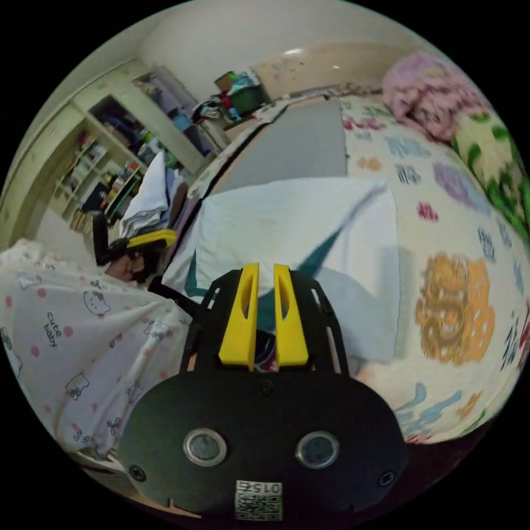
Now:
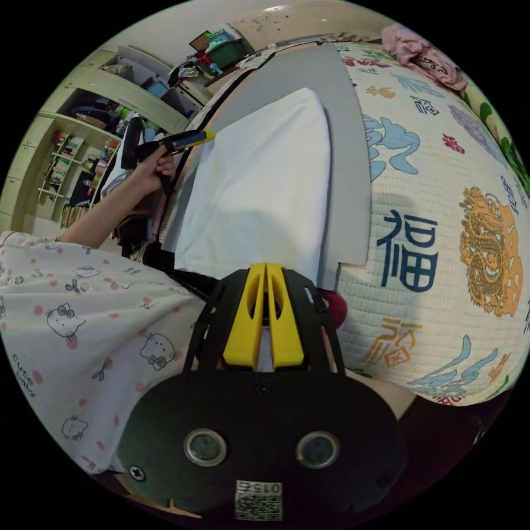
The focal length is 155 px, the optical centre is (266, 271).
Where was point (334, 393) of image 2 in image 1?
on the gripper
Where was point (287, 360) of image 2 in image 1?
on the gripper
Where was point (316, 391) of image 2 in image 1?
on the gripper
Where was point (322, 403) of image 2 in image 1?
on the gripper
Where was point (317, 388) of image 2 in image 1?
on the gripper
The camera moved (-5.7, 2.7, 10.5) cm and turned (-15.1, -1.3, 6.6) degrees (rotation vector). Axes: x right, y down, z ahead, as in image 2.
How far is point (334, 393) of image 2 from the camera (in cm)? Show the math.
Match in image 1: it moves with the camera, so can't triangulate
Depth by eye ≈ 4.2 cm
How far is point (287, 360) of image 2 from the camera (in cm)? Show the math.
Match in image 1: it moves with the camera, so can't triangulate
Depth by eye ≈ 6.0 cm
